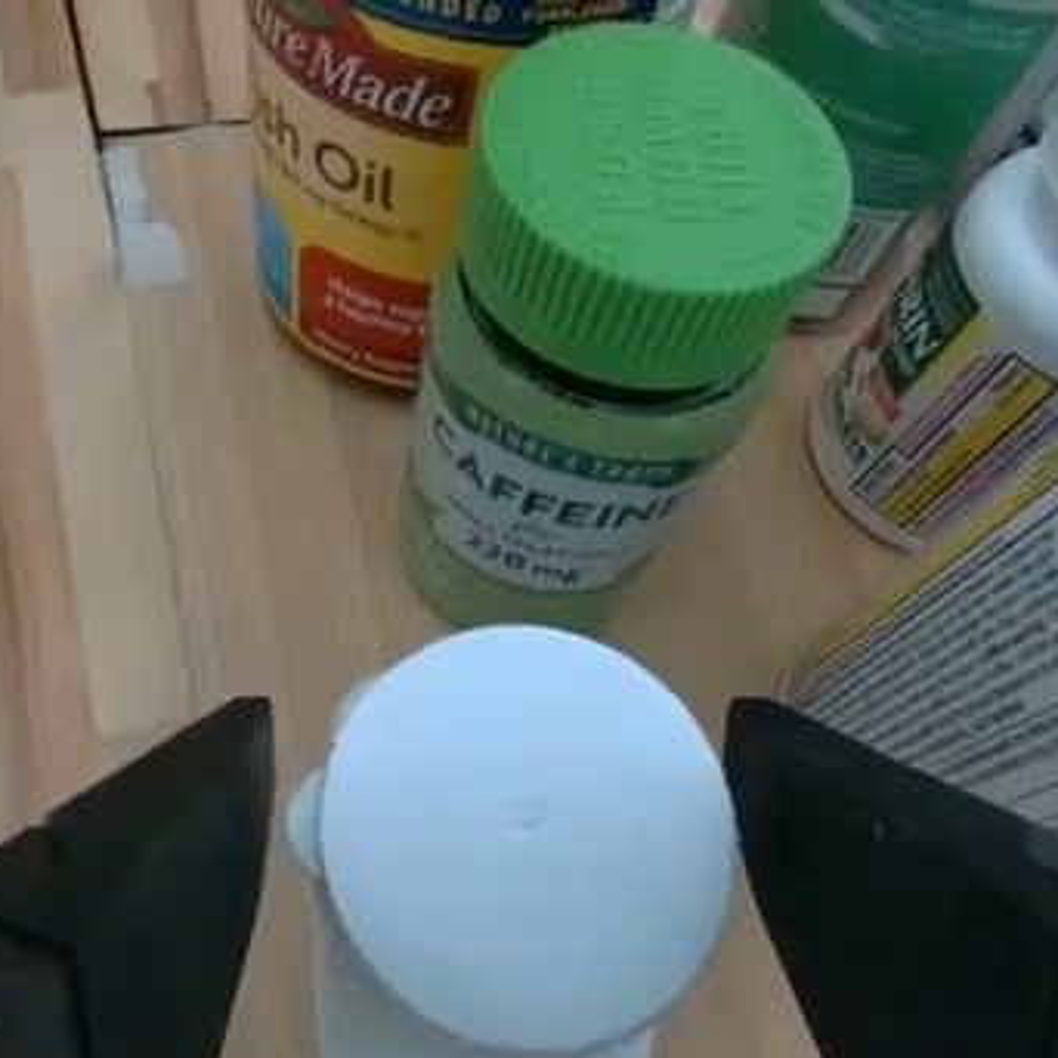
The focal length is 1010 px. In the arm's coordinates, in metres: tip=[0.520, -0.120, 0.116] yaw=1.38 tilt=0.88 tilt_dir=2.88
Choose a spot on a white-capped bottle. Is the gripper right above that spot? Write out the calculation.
White-capped bottle: pixel (511, 867)
Going straight down, the gripper lands at: (513, 731)
Offset right in the picture ≈ -0.003 m
Offset up in the picture ≈ -0.018 m
Picture right, in the arm's axes = (cos(yaw), sin(yaw)) = (cos(1.38), sin(1.38)) = (0.190, 0.982)
Picture up, in the arm's axes = (-sin(yaw), cos(yaw)) = (-0.982, 0.190)
Move = offset right · picture right + offset up · picture up = -0.003 · (0.190, 0.982) + (-0.018) · (-0.982, 0.190) = (0.017, -0.006) m
New position = tip + move = (0.520, -0.120) + (0.017, -0.006) = (0.537, -0.126) m
Length of the move = √(0.017² + (-0.006)²) = 0.018 m
Lined up (within 0.02 m)? 0.018 < 0.02, so yes
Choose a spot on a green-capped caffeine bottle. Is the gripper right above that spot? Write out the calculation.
Green-capped caffeine bottle: pixel (626, 310)
Going straight down, the gripper lands at: (513, 731)
Offset right in the picture ≈ 0.012 m
Offset up in the picture ≈ 0.043 m
Picture right, in the arm's axes = (cos(yaw), sin(yaw)) = (cos(1.38), sin(1.38)) = (0.190, 0.982)
Picture up, in the arm's axes = (-sin(yaw), cos(yaw)) = (-0.982, 0.190)
Move = offset right · picture right + offset up · picture up = 0.012 · (0.190, 0.982) + 0.043 · (-0.982, 0.190) = (-0.040, 0.020) m
New position = tip + move = (0.520, -0.120) + (-0.040, 0.020) = (0.480, -0.100) m
Length of the move = √((-0.040)² + 0.020²) = 0.045 m
Lined up (within 0.02 m)? 0.045 ≥ 0.02, so no
